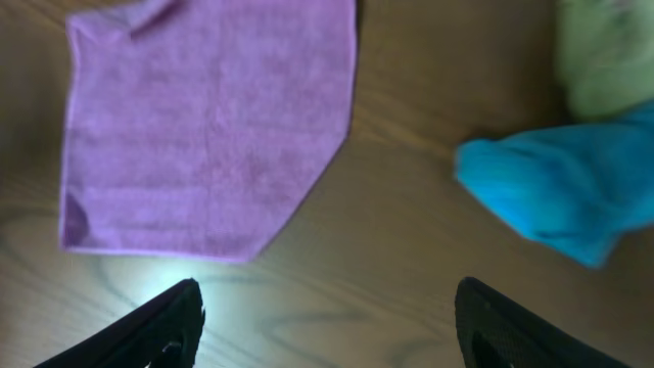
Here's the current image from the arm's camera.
Question for the scene: gripper goes 17cm ahead in its facing direction — is the purple cloth seen at <209, 101> still beyond it?
[A] No
[B] Yes
[B] Yes
how far left-right is the green cloth seen at <605, 62> relative to the hand
[A] left 26.8cm
[B] right 26.8cm
[B] right 26.8cm
Sideways distance, fingertips to the purple cloth seen at <209, 101>?
[A] right 12.5cm
[B] left 12.5cm
[B] left 12.5cm
Does the hand have to go higher or lower in its camera image to point at the green cloth seen at <605, 62>?
[A] down
[B] up
[B] up
What's the image-vertical offset of the purple cloth seen at <209, 101> from the gripper's line in the wrist camera? Answer in cm.
up 0.2cm
How much does the wrist need to advance for the fingertips to be even with the green cloth seen at <605, 62>?
[A] 26.5cm
[B] 14.2cm
[C] 7.7cm
[A] 26.5cm
